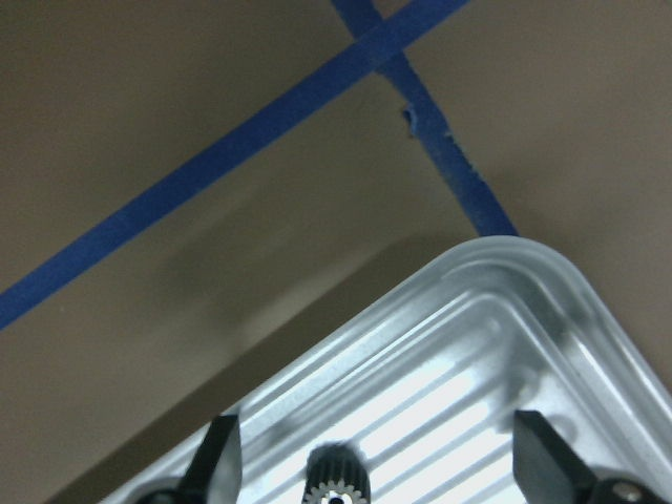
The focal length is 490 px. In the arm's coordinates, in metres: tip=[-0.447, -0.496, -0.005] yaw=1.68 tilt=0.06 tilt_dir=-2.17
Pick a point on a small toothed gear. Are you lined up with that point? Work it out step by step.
Small toothed gear: pixel (337, 478)
Spot straight below the gripper: (374, 427)
Offset right in the picture: about -0.011 m
Offset up in the picture: about -0.011 m
Picture right, in the arm's axes = (cos(yaw), sin(yaw)) = (cos(1.68), sin(1.68)) = (-0.109, 0.994)
Picture up, in the arm's axes = (-sin(yaw), cos(yaw)) = (-0.994, -0.109)
Move = offset right * picture right + offset up * picture up = -0.011 * (-0.109, 0.994) + (-0.011) * (-0.994, -0.109) = (0.012, -0.010) m
Target = tip + move = (-0.447, -0.496) + (0.012, -0.010) = (-0.435, -0.506) m
Length of the move = sqrt(0.012^2 + (-0.010)^2) = 0.016 m
Lined up (within 0.02 m)? 0.016 < 0.02, so yes
